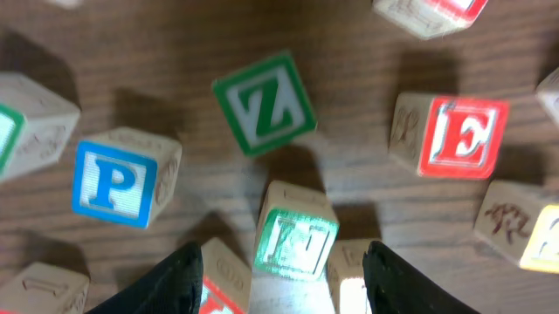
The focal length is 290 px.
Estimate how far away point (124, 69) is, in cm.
12.5
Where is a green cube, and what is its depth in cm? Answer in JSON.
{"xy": [260, 95], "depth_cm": 10.0}
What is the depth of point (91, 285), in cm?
15.2
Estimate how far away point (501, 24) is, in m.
0.125
